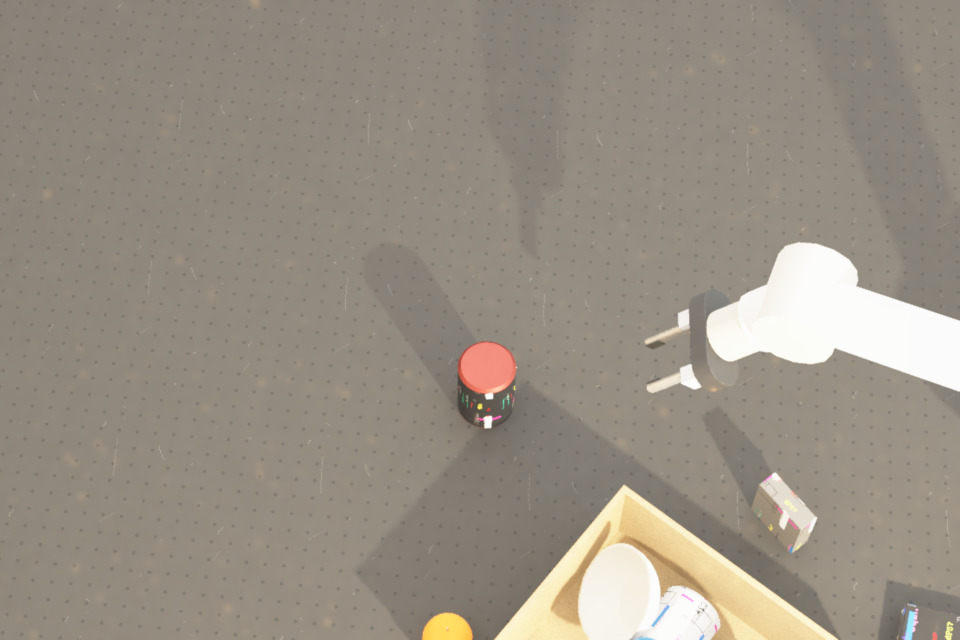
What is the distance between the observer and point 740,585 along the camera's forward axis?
239.4cm

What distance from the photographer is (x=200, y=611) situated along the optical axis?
97.33 inches

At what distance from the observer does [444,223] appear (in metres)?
2.743

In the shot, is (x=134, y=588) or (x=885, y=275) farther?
(x=885, y=275)

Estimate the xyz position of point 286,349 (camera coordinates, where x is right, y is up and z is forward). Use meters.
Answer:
(-0.257, -0.039, 2.647)

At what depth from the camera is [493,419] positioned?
101.26 inches

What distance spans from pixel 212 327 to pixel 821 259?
0.840 m

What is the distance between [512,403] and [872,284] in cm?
53.0

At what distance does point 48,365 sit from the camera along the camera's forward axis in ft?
8.632

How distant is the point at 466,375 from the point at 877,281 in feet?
1.982

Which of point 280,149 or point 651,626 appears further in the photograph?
point 280,149

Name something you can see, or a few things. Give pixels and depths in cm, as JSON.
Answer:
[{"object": "can", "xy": [486, 384], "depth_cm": 250.3}]

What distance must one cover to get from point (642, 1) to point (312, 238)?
24.44 inches

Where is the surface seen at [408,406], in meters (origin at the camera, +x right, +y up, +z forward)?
(-0.094, -0.113, 2.610)

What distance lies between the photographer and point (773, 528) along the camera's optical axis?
2.520m

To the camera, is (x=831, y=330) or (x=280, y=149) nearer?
(x=831, y=330)

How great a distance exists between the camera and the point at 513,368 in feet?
8.253

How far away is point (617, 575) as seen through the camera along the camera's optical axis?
244.3 centimetres
